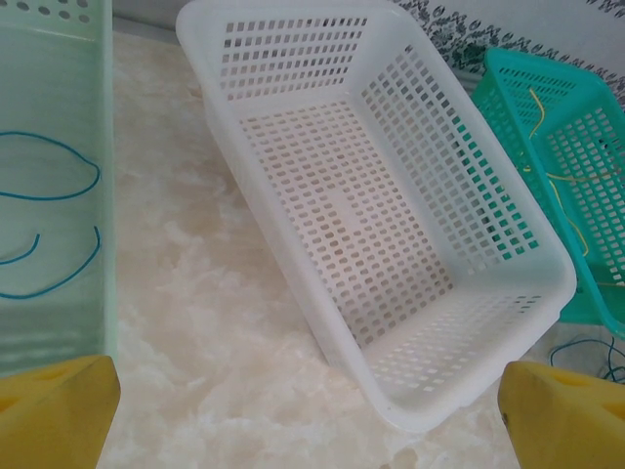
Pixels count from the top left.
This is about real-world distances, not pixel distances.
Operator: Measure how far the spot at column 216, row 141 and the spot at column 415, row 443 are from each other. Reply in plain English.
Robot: They're about 33.6 centimetres apart.
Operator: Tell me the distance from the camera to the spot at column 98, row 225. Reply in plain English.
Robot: Its depth is about 29.8 centimetres.
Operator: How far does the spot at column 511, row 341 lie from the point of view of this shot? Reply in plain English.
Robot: Estimated at 28.9 centimetres.
